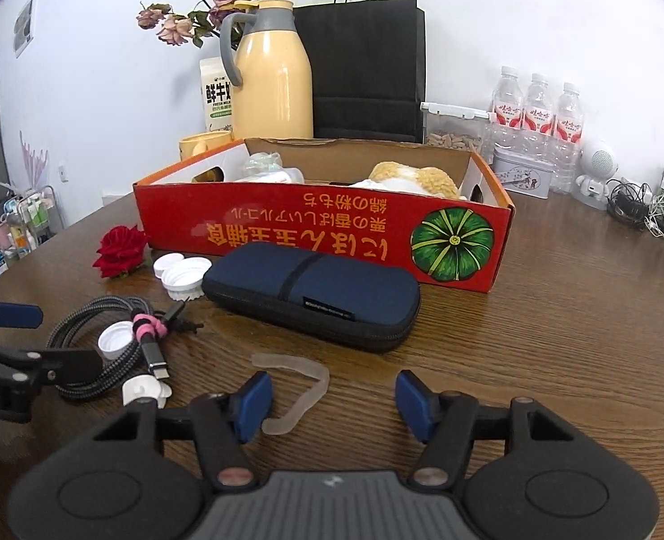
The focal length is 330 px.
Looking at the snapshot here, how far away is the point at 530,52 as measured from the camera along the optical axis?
1.500 feet

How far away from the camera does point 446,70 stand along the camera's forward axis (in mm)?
550

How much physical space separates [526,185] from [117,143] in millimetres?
1243

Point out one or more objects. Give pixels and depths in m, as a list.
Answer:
- curved translucent strip [318, 373]: 0.174 m
- navy zip case [312, 300]: 0.180 m
- black bag [366, 66]: 0.513 m
- plush toy [408, 176]: 0.316 m

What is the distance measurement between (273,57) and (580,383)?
1.791ft

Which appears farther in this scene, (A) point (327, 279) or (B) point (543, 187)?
(B) point (543, 187)

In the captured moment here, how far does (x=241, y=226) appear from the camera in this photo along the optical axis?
10.32 inches

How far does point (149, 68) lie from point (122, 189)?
0.491 metres

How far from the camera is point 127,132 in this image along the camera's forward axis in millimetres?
930

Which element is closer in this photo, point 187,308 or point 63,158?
point 187,308

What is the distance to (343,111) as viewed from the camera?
0.571 metres

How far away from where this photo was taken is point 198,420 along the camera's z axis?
0.245 feet

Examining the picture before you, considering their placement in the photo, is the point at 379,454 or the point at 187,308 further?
the point at 187,308

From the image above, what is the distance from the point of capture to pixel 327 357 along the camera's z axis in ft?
0.607

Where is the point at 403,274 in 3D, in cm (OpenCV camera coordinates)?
(4.5, 0.3, 20.8)

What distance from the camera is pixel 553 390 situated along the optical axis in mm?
153

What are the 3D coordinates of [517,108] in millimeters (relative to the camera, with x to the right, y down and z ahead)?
(337, -306, 492)

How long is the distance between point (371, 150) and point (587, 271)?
0.302 m
